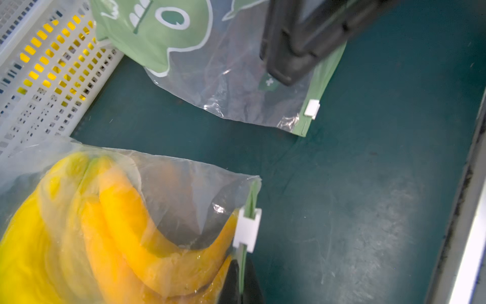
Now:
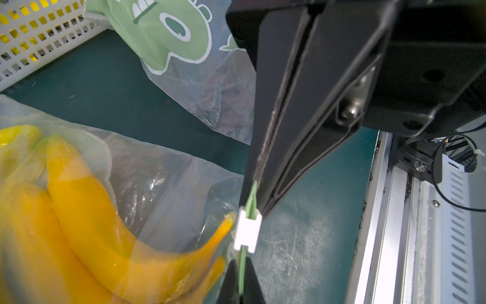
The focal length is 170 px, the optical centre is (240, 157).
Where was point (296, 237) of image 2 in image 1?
[332, 234]
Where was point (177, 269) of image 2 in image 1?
[187, 271]
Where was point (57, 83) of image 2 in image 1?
[102, 112]
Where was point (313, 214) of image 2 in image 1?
[359, 203]
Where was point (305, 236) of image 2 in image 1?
[347, 233]
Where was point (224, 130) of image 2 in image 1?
[233, 115]
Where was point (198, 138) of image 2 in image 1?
[207, 132]
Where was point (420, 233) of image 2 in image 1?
out of view
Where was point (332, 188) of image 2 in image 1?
[392, 162]
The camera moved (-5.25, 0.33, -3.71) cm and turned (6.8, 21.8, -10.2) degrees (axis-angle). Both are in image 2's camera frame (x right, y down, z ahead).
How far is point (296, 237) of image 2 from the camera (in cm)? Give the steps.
In image 1: (332, 234)
Lens distortion: small, but non-square pixels can throw off triangulation
Depth by eye ≈ 18.3 cm
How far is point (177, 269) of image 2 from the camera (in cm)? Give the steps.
In image 1: (187, 271)
Lens distortion: small, but non-square pixels can throw off triangulation
Depth by eye ≈ 13.4 cm
